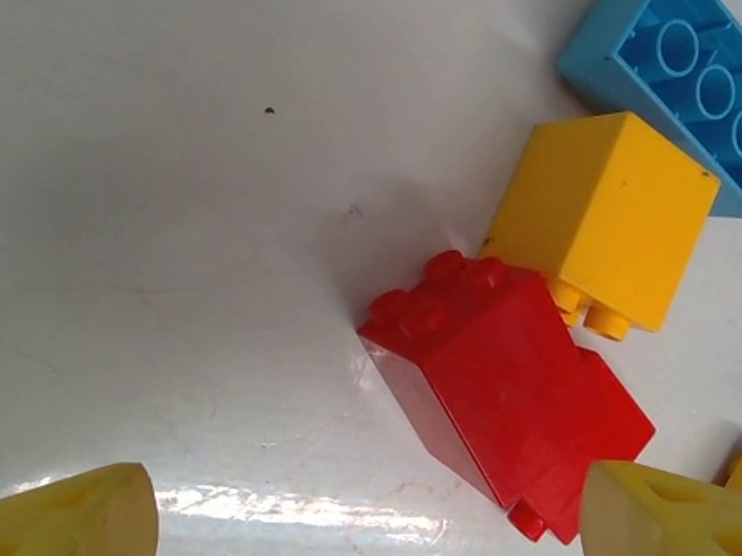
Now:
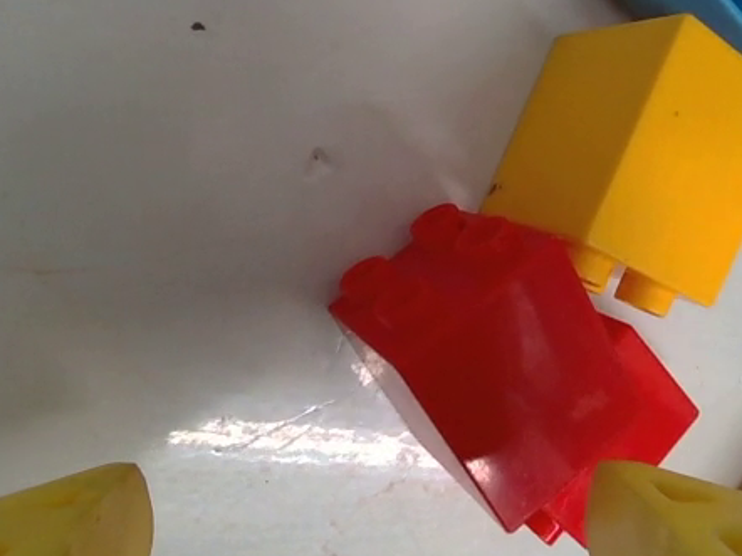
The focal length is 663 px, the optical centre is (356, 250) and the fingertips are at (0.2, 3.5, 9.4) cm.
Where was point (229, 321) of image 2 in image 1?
[280, 339]
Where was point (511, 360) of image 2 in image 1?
[504, 366]
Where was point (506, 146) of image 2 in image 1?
[496, 208]
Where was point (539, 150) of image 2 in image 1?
[523, 210]
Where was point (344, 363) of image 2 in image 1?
[368, 378]
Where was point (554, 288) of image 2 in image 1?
[537, 310]
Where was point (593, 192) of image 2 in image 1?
[564, 240]
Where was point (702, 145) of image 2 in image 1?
[644, 207]
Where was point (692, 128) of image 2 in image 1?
[636, 195]
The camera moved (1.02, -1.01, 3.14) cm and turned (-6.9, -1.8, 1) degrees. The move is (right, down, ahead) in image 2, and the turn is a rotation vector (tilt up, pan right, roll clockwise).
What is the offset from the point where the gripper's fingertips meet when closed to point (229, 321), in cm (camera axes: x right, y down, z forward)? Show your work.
In image 1: (280, 339)
Lens distortion: small
Corrected for the turn = (280, 339) rotated by (6.9, 1.8, -1) degrees = (302, 260)
Disparity in x = 302 - 229 = 73 px
Pixels from centre = 302 - 356 = -54 px
Depth = (focal length × move right - pixels from centre × move ahead) / disparity = (663 × 1.02 - (-54) × 3.14) / 73 = (676.26 - (-169.56)) / 73 = 845.82 / 73 = 11.6 cm
Right of the camera = (x - centre x) × depth / focal length = (229 - 356) × 11.6 / 663 = -2.2 cm
Down from the camera = (y - centre y) × depth / focal length = (321 - 250) × 11.6 / 663 = 1.2 cm
From the fingertips = (right, down, depth) - fingertips = (-2.2, 1.2, 11.6) - (0.2, 3.5, 9.4) = (-2.4, -2.3, 2.2) cm
Between the fingers? no
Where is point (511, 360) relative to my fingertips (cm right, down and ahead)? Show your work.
In image 1: (504, 366)
Lens distortion: small
Corrected for the turn = (504, 366) rotated by (6.9, 1.8, -1) degrees = (525, 283)
Disparity in y = 283 - 360 = -77 px
Pixels from centre = 283 - 250 = 33 px
Depth = (focal length × move down - pixels from centre × move ahead) / disparity = (663 × (-1.01) - 33 × 3.14) / (-77) = (-669.63 - 103.62) / (-77) = -773.25 / (-77) = 10.0 cm
Right of the camera = (x - centre x) × depth / focal length = (511 - 356) × 10.0 / 663 = 2.3 cm
Down from the camera = (y - centre y) × depth / focal length = (360 - 250) × 10.0 / 663 = 1.7 cm
From the fingertips = (right, down, depth) - fingertips = (2.3, 1.7, 10.0) - (0.2, 3.5, 9.4) = (2.1, -1.8, 0.6) cm
Between the fingers? maybe
